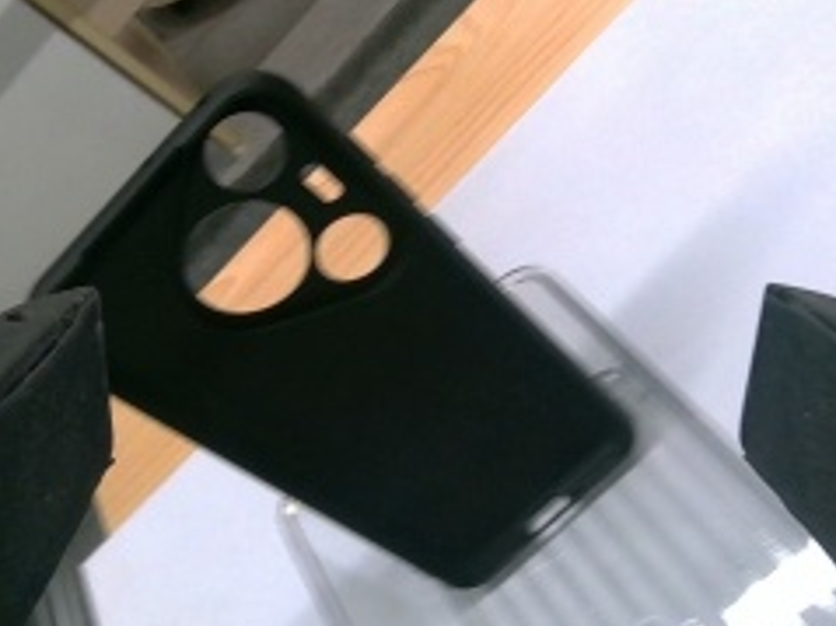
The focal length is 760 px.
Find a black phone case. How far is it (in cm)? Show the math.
Location: (386, 393)
Edges: (234, 461), (452, 243)
Size in pixels = sqrt((452 - 234)^2 + (461 - 243)^2) = 308 px
Real size: about 7.8 cm
Distance = focal length * real size / size in pixels = 760 * 7.8 / 308 = 19.2 cm
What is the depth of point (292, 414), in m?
0.19
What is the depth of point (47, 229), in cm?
137.2
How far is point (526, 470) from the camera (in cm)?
22.8
